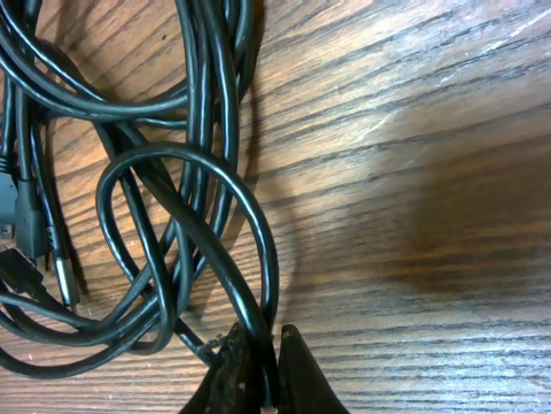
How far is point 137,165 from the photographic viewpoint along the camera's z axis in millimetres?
112

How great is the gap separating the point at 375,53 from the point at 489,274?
0.07 meters

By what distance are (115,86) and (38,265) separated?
97mm

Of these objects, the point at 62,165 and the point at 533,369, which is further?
the point at 62,165

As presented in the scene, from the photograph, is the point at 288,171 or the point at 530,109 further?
the point at 288,171

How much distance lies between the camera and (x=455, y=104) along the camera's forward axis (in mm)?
93

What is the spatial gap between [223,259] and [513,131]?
0.08m

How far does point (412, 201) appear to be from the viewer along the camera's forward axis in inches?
4.01

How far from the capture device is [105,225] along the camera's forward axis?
0.12 metres

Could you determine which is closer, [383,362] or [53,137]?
[383,362]

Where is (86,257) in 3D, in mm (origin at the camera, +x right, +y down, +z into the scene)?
(-84, 22, 164)

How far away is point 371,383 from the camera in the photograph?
0.12 metres

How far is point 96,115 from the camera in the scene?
4.82 inches

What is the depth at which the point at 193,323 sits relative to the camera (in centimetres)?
14.5

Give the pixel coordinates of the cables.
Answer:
(212, 115)

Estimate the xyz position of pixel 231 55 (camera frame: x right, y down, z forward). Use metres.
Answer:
(-0.012, -0.042, 0.103)

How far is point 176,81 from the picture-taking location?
126 millimetres

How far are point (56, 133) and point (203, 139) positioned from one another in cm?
8.9
